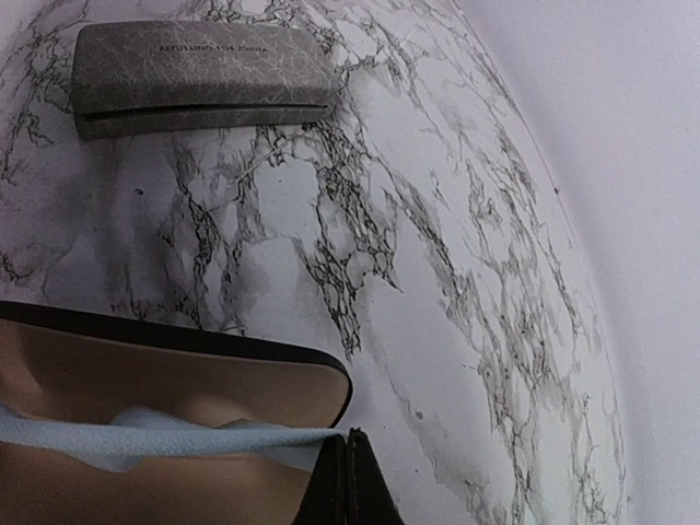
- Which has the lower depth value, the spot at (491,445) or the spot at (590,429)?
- The spot at (491,445).
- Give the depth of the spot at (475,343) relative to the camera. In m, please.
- 0.247 metres.
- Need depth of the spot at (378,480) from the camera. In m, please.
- 0.070 metres.
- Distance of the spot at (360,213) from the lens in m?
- 0.240 metres.
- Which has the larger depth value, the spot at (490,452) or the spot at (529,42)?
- The spot at (529,42).
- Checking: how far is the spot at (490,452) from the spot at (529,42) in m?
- 0.528 metres.
